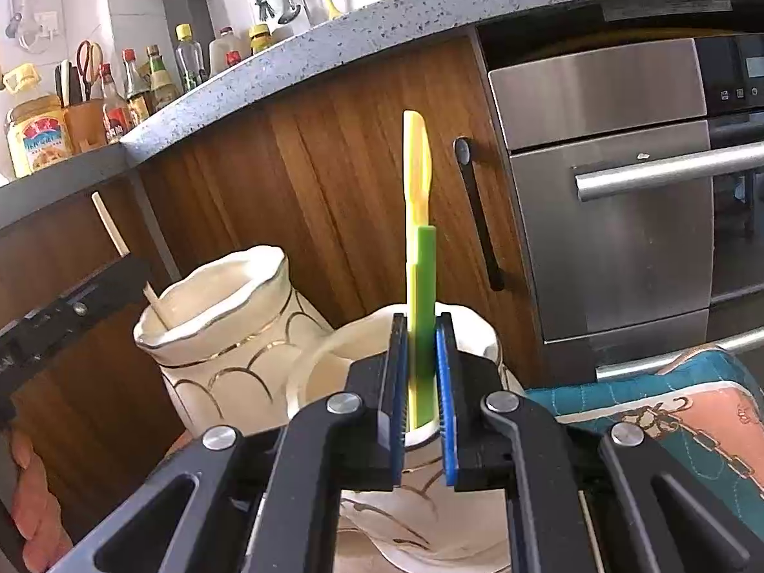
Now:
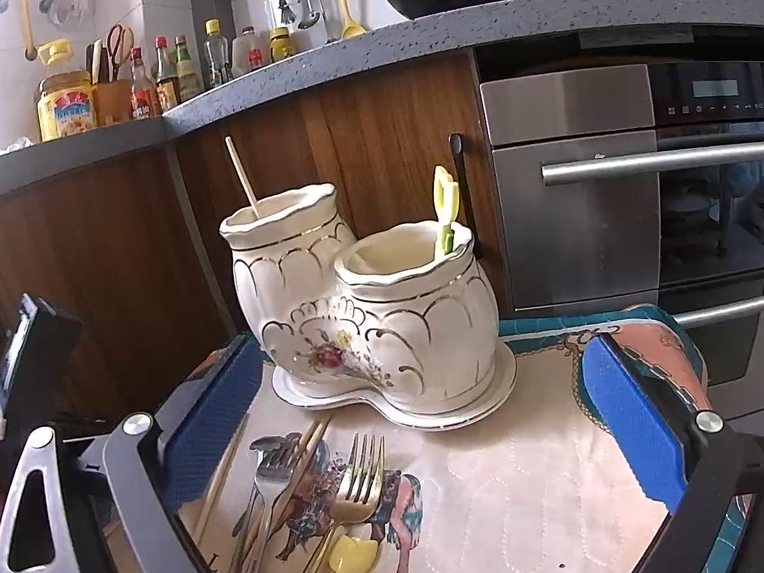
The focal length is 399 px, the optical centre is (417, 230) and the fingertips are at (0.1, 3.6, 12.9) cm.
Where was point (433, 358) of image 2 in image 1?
[441, 527]
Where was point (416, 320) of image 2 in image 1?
[413, 497]
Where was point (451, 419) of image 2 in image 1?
out of view
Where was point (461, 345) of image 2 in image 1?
[483, 511]
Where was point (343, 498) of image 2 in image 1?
out of view
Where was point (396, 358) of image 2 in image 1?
[388, 532]
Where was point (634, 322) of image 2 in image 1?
[705, 390]
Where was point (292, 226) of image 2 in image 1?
[218, 339]
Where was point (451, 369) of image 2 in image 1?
[470, 529]
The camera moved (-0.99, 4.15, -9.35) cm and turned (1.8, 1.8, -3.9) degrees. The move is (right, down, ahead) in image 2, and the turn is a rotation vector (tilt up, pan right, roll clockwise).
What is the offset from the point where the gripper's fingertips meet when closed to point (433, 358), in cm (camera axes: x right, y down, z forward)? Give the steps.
In image 1: (441, 527)
Lens distortion: too large to triangulate
Depth ≈ 19.8 cm
Right of the camera ≈ 0.8 cm
Down from the camera ≈ 6.6 cm
Offset = (right, down, depth) - fingertips = (0.8, 6.6, 19.8) - (0.1, 3.6, 12.9) = (0.7, 3.0, 6.9) cm
Between the fingers? no
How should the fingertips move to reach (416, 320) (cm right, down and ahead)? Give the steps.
In image 1: (413, 497)
Lens distortion: too large to triangulate
Depth ≈ 19.5 cm
Right of the camera = (x - centre x) × depth / focal length = (416 - 417) × 19.5 / 399 = 0.0 cm
Down from the camera = (y - centre y) × depth / focal length = (320 - 230) × 19.5 / 399 = 4.4 cm
Offset = (right, down, depth) - fingertips = (0.0, 4.4, 19.5) - (0.1, 3.6, 12.9) = (-0.1, 0.8, 6.6) cm
Between the fingers? no
